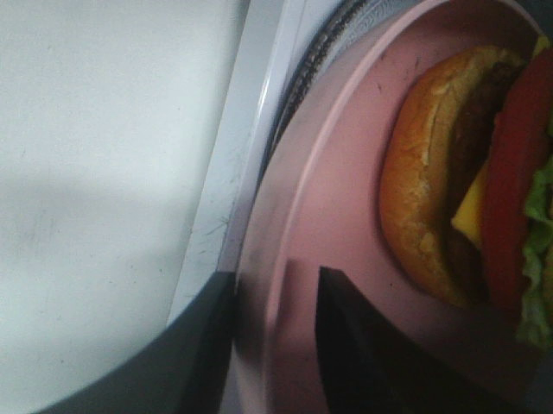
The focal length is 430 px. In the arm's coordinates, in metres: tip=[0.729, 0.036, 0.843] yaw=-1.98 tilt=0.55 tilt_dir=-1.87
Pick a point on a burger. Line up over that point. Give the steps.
Burger: at (432, 172)
Spot straight below the gripper: (165, 205)
Offset right in the image ≈ 0.081 m
Offset up in the image ≈ 0.022 m
Image right, in the arm's axes = (cos(yaw), sin(yaw)) = (cos(-1.98), sin(-1.98)) = (-0.398, -0.917)
Image up, in the arm's axes = (-sin(yaw), cos(yaw)) = (0.917, -0.398)
Move = offset right · image right + offset up · image up = 0.081 · (-0.398, -0.917) + 0.022 · (0.917, -0.398) = (-0.012, -0.083) m
Goal = tip + move = (0.729, 0.036) + (-0.012, -0.083) = (0.717, -0.047) m
Length of the move = √((-0.012)² + (-0.083)²) = 0.084 m
Lined up already (within 0.02 m)? 0.084 ≥ 0.02, so no
